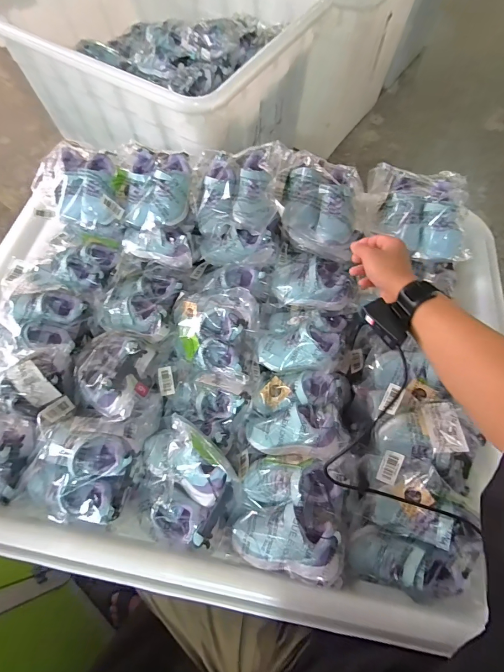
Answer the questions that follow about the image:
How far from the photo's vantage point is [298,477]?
0.49 meters

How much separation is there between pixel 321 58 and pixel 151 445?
1.52 m

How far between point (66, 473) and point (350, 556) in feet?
1.42

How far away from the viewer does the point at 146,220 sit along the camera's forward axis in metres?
0.68

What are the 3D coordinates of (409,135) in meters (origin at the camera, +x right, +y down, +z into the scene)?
(0.822, -1.051, 1.769)

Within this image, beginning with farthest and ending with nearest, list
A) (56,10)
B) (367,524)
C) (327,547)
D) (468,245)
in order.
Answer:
1. (56,10)
2. (468,245)
3. (367,524)
4. (327,547)

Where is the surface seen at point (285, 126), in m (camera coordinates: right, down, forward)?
(0.129, -0.808, 1.306)

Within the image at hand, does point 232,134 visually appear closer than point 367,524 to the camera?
No

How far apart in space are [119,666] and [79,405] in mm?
490

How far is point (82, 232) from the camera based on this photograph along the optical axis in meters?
0.73

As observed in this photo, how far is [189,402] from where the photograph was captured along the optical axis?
0.58 metres

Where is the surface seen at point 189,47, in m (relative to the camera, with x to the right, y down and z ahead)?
(-0.217, -1.000, 1.172)

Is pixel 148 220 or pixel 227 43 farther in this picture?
pixel 227 43

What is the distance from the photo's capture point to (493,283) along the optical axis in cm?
62.0

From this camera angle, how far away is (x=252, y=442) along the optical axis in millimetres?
569

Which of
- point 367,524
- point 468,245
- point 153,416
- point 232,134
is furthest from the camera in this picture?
point 232,134

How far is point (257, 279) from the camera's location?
67.7cm

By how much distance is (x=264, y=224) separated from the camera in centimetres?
65.0

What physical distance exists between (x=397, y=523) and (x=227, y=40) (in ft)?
4.79

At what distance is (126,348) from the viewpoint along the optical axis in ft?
1.95

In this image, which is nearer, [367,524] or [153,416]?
[367,524]

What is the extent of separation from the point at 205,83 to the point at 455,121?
125.6 cm

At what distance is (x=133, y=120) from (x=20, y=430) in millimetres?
1037
